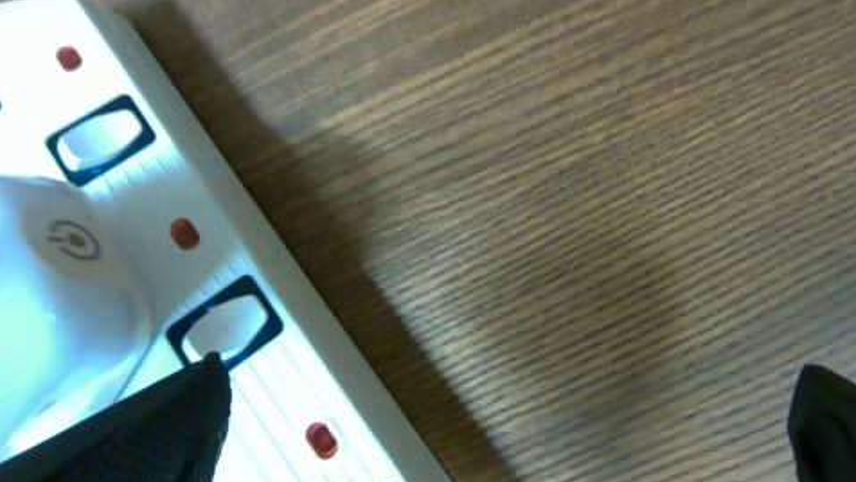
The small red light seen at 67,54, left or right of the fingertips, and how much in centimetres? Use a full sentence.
To be in line with the small red light seen at 67,54, the fingertips should slide 10.6 centimetres left.
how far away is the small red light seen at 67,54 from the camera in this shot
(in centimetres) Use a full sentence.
Seen from the camera, the small red light seen at 67,54 lies at a depth of 13.8 centimetres.
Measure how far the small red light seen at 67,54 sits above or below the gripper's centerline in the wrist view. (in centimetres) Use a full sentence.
To line the gripper up with the small red light seen at 67,54 in its own frame, it must move 4.1 centimetres up.
